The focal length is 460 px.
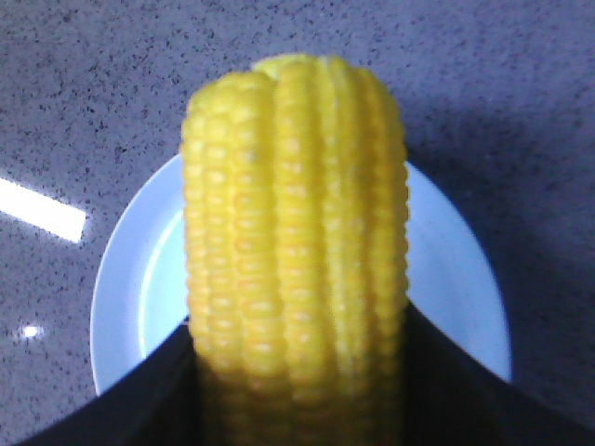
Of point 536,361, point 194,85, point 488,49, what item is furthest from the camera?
point 194,85

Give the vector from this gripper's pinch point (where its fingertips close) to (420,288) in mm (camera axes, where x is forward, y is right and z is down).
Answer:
(74, 49, 0)

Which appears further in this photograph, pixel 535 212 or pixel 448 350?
pixel 535 212

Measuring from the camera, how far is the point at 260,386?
0.262ft

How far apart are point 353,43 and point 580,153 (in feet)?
0.36

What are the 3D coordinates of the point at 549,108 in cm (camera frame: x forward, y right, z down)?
(19.1, 10.6, -4.3)

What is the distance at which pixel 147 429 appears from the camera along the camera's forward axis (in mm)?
65

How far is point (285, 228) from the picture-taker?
79 mm

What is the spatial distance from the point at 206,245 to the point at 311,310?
0.073 feet

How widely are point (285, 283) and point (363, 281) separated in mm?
14

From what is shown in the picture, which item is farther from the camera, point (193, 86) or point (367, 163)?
point (193, 86)

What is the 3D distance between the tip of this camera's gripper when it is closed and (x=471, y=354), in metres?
0.09

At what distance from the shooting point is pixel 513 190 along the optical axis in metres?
0.19

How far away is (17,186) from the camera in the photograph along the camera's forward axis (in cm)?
27.3

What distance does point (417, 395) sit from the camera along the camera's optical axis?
73 mm

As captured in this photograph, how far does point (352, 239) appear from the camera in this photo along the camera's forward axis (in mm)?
80

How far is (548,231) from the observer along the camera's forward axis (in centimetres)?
18.4

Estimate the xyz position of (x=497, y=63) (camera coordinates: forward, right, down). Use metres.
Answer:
(0.199, 0.088, -0.064)

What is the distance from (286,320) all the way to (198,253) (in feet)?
0.07

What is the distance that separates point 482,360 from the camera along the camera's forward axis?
0.558ft

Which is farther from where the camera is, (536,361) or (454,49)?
(454,49)

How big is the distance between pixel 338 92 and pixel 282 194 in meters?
0.02

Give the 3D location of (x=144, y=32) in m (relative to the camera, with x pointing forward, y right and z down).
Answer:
(0.257, -0.084, -0.100)

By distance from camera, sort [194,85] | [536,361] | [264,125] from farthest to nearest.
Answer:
[194,85], [536,361], [264,125]

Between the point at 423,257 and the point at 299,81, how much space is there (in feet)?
0.41

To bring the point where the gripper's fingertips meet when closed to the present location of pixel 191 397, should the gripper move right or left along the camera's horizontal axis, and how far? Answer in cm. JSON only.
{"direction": "left", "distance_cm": 2.0}

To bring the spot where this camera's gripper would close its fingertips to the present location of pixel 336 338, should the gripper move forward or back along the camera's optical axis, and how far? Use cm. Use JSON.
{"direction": "back", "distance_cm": 3.7}
